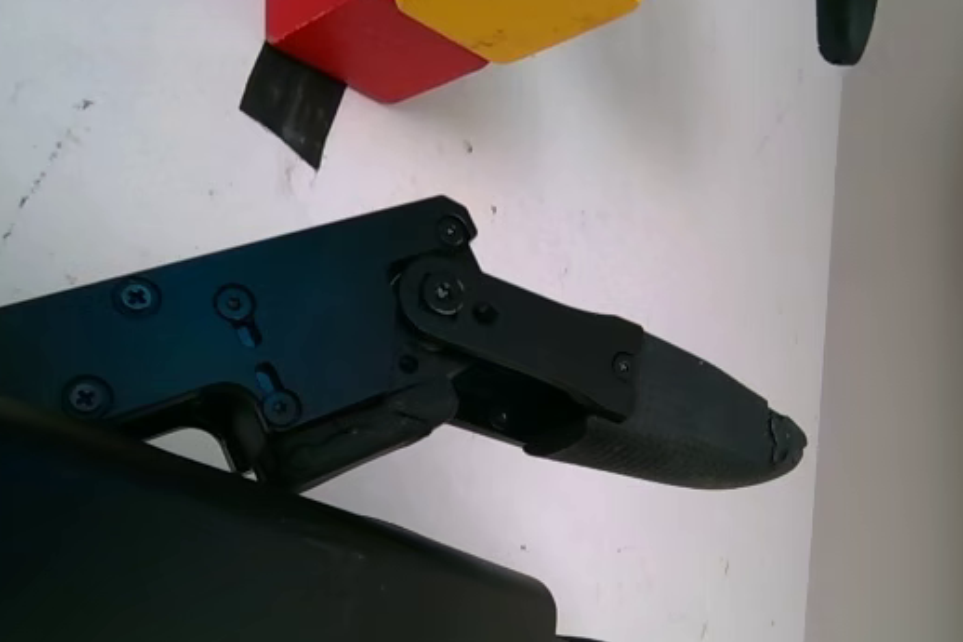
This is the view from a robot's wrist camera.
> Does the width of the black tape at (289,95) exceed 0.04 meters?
No.
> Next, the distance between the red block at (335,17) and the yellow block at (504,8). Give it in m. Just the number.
0.046
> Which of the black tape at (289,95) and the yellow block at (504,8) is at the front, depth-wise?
yellow block
